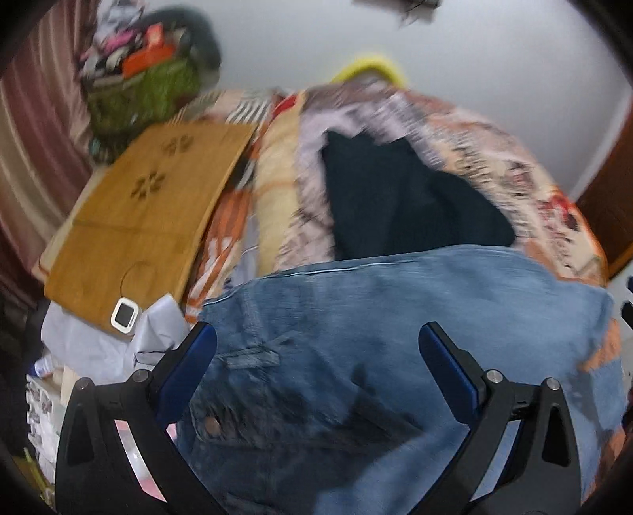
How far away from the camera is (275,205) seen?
328 millimetres

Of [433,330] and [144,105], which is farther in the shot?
[144,105]

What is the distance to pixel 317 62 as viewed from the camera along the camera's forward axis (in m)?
1.007

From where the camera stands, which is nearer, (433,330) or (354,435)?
(433,330)

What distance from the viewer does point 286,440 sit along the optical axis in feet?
0.497

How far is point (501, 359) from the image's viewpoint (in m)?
0.137

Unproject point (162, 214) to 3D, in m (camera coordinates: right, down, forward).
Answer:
(-0.253, -0.065, 0.332)

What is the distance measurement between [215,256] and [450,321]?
321 mm

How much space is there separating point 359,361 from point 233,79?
1.529m

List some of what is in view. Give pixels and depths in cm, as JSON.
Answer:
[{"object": "dark folded garment", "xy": [396, 198], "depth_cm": 32.4}, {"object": "wooden lap table", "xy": [150, 206], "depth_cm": 33.8}]

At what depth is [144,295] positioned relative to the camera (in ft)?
0.852

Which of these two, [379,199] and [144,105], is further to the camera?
[144,105]

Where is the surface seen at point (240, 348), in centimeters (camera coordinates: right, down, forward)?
(-6.9, 8.4, 19.8)

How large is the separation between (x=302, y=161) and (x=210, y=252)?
8.18 inches

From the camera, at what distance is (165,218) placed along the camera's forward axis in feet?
1.079

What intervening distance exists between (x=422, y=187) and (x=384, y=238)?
0.387 feet

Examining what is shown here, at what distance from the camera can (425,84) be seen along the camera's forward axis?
1.022m

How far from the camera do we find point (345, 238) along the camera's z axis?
0.964 ft
